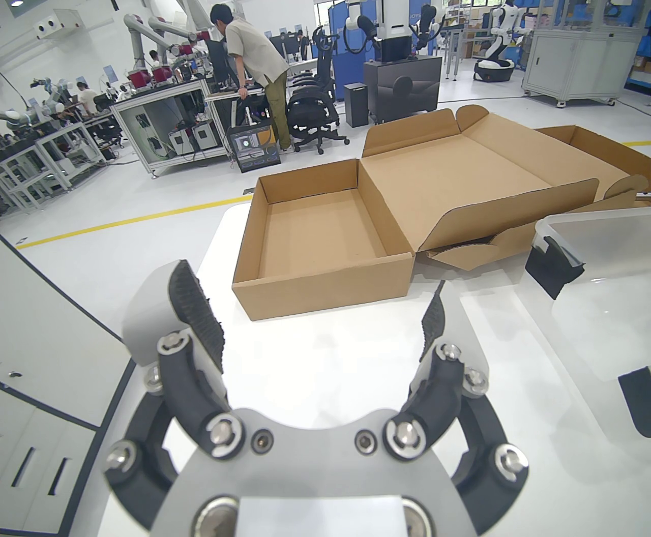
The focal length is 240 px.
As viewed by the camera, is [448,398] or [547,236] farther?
[547,236]

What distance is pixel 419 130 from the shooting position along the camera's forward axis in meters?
0.461

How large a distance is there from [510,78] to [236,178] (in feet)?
17.596

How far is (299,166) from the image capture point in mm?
2627

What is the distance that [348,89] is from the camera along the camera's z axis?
299.4cm

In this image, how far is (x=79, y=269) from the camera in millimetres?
1833

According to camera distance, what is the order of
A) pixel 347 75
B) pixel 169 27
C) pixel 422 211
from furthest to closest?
pixel 347 75 → pixel 169 27 → pixel 422 211

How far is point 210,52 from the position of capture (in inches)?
93.86

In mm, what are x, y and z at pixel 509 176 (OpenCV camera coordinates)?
(280, -138, 336)

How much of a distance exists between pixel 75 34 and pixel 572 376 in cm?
787.7

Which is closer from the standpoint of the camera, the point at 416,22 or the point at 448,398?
the point at 448,398

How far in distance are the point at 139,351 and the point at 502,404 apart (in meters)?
0.279

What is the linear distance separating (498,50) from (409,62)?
3021 mm

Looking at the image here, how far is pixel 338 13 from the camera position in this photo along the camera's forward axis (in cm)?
300.8

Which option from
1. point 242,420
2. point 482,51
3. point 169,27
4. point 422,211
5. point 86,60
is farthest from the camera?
point 482,51

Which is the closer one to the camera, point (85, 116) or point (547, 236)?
point (547, 236)

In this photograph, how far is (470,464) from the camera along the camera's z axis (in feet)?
0.222

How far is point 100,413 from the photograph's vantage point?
830 millimetres

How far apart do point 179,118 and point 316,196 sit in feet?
11.425

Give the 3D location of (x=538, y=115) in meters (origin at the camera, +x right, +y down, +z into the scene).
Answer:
(2.757, -1.922, 2.745)

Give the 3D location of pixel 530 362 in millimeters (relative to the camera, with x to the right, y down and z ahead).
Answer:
(214, 90, 229)

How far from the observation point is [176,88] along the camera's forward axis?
8.220 ft

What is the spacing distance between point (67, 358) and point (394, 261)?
108.2 cm
